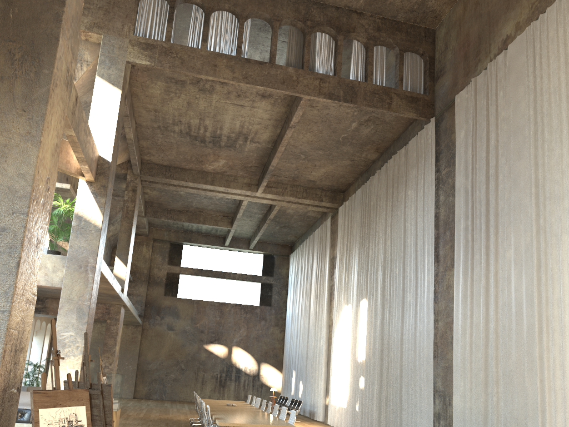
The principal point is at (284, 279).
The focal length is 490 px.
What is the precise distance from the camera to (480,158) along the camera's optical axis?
10.5 m

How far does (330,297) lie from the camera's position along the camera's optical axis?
2046cm

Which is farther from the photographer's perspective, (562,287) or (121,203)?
(121,203)

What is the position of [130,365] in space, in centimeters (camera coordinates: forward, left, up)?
(2591, 818, -453)

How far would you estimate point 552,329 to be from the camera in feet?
26.0

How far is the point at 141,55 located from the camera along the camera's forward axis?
11634mm

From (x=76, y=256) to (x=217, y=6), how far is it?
7.25 meters

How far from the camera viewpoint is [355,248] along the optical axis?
17.6 m

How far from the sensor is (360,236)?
17.2 metres

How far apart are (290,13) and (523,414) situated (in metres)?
11.0

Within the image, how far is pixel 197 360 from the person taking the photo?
2703 centimetres

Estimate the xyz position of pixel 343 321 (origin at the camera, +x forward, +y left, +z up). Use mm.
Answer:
(18102, -2173, -1538)

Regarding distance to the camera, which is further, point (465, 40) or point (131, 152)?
point (131, 152)

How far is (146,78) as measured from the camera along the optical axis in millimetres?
13191

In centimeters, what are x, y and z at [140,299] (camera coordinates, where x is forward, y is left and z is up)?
(2661, 786, -108)

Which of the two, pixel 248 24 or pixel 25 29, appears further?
pixel 248 24

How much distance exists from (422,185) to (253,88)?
528 centimetres

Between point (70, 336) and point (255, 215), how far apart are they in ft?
48.3

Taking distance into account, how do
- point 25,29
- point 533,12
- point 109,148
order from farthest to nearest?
1. point 109,148
2. point 533,12
3. point 25,29

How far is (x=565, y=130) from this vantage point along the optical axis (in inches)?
319

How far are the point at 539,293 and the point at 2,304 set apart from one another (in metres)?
7.95

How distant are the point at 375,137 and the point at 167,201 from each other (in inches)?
440

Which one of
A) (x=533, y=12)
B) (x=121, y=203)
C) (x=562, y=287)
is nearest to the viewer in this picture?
(x=562, y=287)
